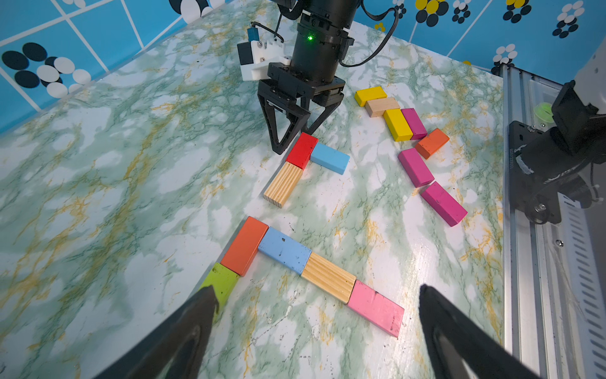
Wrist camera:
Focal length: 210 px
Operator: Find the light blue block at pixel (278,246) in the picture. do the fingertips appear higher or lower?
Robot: lower
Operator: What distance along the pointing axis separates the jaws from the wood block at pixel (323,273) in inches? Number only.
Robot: 4
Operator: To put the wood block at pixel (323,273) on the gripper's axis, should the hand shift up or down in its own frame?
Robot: down
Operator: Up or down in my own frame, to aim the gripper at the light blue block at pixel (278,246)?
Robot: down
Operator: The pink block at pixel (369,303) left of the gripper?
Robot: no
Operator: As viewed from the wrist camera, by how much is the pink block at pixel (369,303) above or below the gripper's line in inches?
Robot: 5 down
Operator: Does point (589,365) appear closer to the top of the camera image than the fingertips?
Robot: no
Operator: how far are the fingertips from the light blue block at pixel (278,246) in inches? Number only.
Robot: 7
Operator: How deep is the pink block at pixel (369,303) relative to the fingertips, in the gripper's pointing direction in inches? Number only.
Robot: 4
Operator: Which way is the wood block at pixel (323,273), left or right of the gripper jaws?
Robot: right
